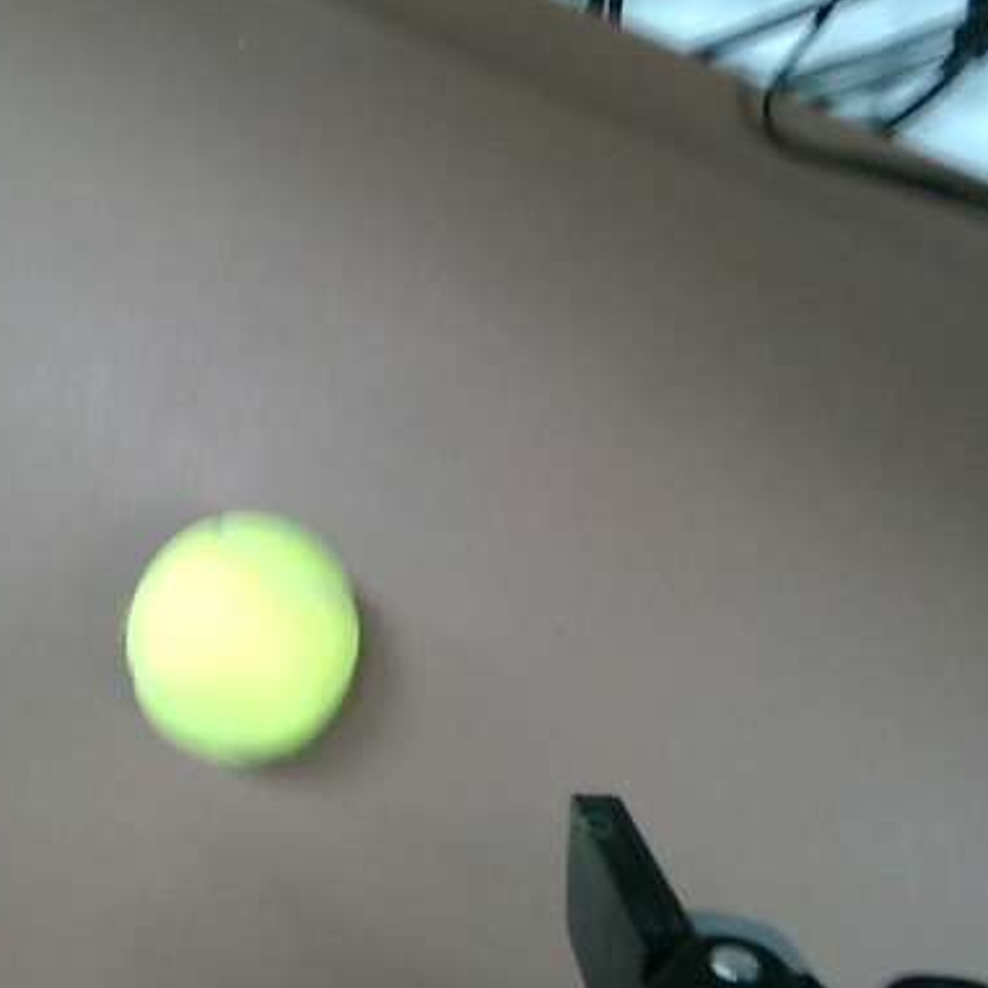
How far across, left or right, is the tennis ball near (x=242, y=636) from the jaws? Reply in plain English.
To line the gripper up with the tennis ball near (x=242, y=636), it needs to move 1.6 cm left.

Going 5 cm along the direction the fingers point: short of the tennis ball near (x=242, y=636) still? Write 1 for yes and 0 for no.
1

